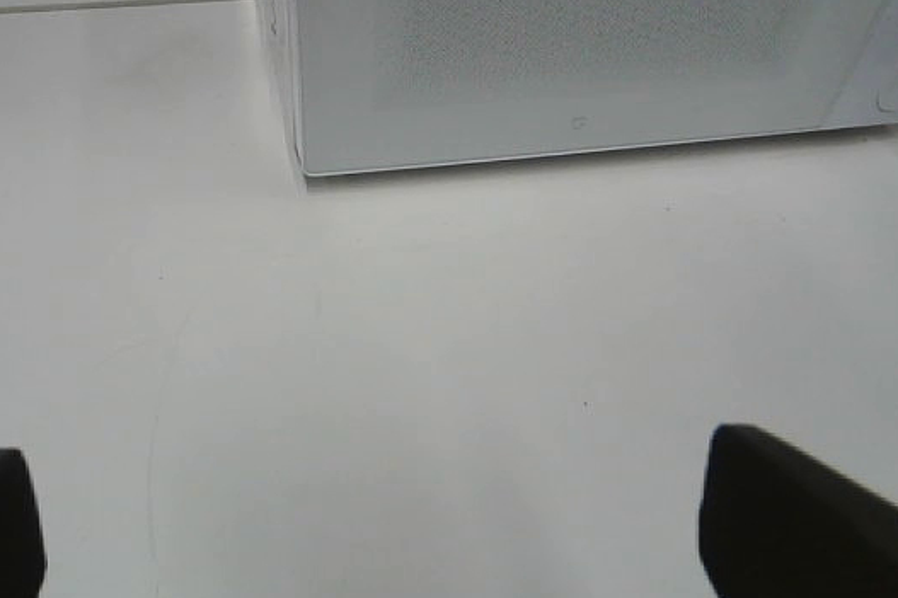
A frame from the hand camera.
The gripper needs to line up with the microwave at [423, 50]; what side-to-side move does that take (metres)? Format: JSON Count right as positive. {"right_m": 0.03}
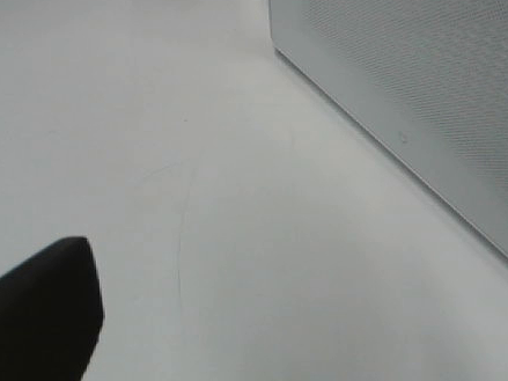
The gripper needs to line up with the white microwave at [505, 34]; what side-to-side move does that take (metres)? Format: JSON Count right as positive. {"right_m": 0.09}
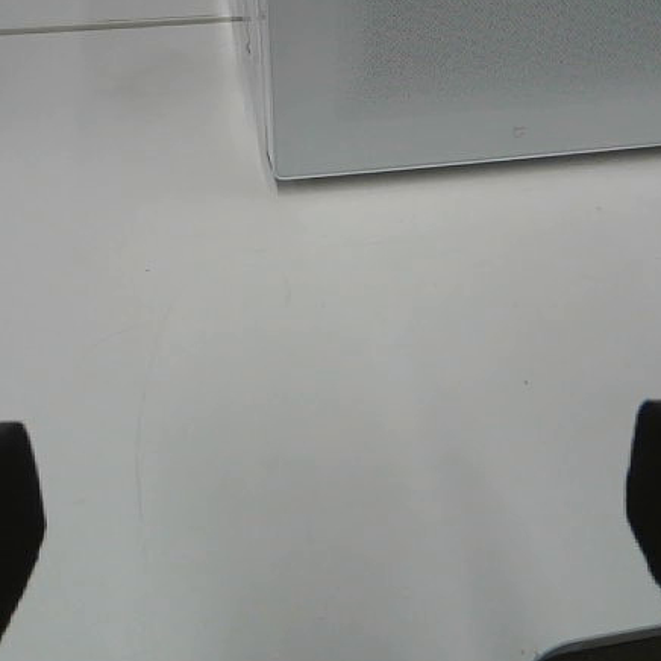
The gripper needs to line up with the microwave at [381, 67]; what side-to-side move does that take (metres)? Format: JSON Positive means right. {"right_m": 0.03}
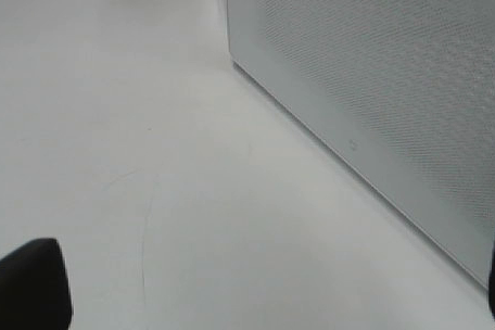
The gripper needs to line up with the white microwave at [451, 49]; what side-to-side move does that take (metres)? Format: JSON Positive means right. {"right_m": 0.09}
